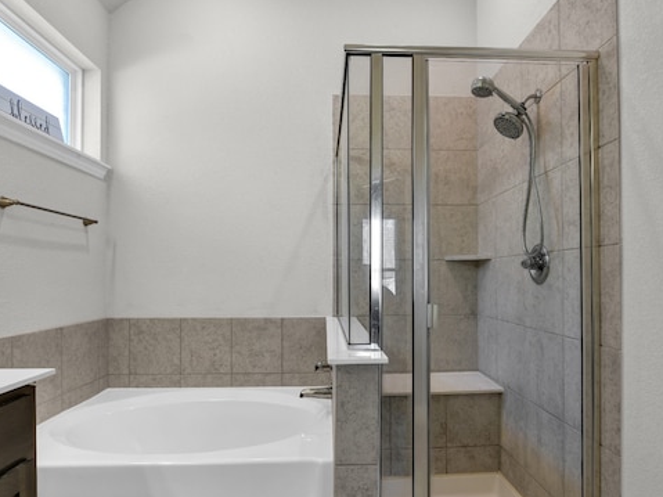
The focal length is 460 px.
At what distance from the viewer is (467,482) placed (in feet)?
4.53

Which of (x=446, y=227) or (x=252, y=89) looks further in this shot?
(x=252, y=89)

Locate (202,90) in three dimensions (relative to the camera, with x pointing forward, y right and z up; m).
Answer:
(2.59, -0.71, 0.87)

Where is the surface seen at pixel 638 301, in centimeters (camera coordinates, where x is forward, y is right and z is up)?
(121, 84, -14)

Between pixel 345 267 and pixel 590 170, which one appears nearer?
pixel 590 170

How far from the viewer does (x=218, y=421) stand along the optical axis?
2.22 meters

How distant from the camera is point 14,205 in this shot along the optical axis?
1801mm

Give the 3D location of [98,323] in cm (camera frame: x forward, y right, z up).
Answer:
(241, -122, -40)

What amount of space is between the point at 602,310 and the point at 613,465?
457 millimetres

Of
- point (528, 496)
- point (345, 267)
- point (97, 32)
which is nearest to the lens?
point (528, 496)

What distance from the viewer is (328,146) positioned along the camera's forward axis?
2585mm

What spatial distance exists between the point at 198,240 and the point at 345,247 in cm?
99

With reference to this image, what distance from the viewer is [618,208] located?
4.27 ft

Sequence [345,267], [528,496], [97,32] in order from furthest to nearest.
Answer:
[97,32] → [345,267] → [528,496]

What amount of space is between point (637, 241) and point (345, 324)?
3.43 ft

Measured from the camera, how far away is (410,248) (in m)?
1.40

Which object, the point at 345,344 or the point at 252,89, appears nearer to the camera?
the point at 345,344

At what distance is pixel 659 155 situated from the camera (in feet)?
3.78

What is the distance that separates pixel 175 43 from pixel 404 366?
2.21 meters

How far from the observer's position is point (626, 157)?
1284 millimetres

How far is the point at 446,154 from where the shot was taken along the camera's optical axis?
1413 millimetres

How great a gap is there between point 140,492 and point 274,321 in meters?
1.17

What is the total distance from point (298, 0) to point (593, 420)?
8.22 feet
